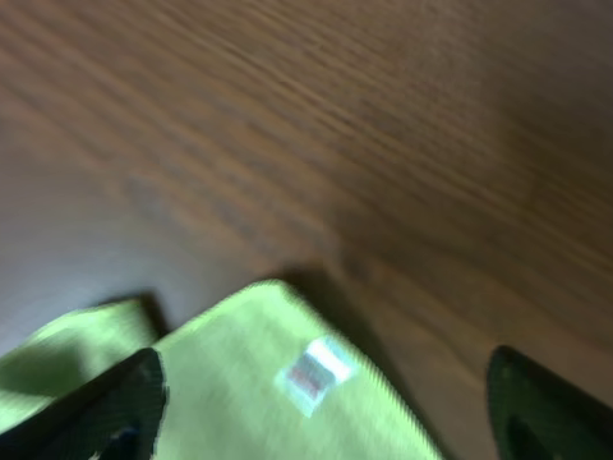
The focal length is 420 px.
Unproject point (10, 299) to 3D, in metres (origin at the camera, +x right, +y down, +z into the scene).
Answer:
(-0.134, 0.032, 0.191)

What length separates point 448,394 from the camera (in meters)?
0.20

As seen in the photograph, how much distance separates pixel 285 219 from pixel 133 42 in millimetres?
112

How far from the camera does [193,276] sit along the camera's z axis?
194 millimetres

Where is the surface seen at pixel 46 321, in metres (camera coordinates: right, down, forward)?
(-0.118, 0.042, 0.191)

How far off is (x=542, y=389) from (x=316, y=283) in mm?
130

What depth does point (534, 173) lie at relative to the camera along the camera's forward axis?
20.3 centimetres

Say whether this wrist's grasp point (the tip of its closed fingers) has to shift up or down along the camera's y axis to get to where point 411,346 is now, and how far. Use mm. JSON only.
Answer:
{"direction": "down", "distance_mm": 21}

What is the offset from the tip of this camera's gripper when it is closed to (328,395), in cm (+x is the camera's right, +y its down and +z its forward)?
(0.8, 4.2, 9.7)

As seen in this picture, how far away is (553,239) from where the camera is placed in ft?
0.66

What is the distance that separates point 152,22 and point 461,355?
0.22 meters

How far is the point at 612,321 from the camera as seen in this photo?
0.20m

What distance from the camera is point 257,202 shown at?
197 millimetres

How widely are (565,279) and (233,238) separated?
0.16m

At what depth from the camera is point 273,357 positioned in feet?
0.63

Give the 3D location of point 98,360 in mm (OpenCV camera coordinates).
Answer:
(-93, 59, 188)

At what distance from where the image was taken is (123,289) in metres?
0.19

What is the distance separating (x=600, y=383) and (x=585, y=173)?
10.5 cm

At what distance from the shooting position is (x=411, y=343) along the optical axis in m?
0.20

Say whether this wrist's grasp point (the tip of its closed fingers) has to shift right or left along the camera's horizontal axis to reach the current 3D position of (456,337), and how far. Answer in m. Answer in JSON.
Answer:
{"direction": "right", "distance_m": 0.069}

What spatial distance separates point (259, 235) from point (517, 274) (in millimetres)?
127

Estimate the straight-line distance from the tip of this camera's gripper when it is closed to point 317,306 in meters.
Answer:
0.10
